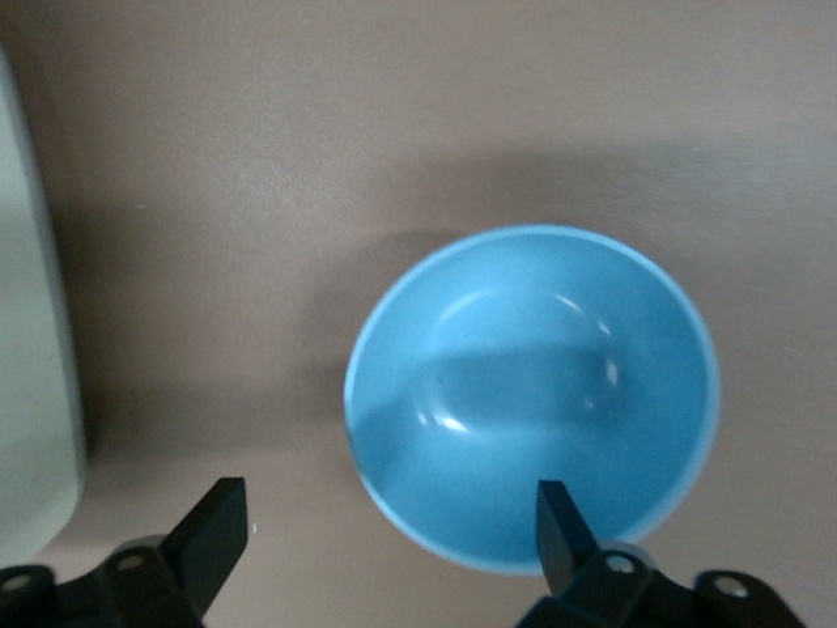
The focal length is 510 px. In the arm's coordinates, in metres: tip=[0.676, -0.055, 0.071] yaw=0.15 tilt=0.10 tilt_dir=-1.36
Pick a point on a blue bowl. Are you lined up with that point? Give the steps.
Blue bowl: at (536, 353)
Spot straight below the gripper: (395, 463)
Error right in the image ≈ 0.060 m
Error up in the image ≈ 0.036 m
Image right, in the arm's axes = (cos(yaw), sin(yaw)) = (cos(0.15), sin(0.15)) = (0.989, 0.149)
Image up, in the arm's axes = (-sin(yaw), cos(yaw)) = (-0.149, 0.989)
Move = error right × image right + error up × image up = 0.060 × (0.989, 0.149) + 0.036 × (-0.149, 0.989) = (0.054, 0.045) m
Target = tip + move = (0.676, -0.055) + (0.054, 0.045) = (0.730, -0.010) m
Distance to move = √(0.054² + 0.045²) = 0.070 m
Lined up (within 0.02 m)? 0.070 ≥ 0.02, so no
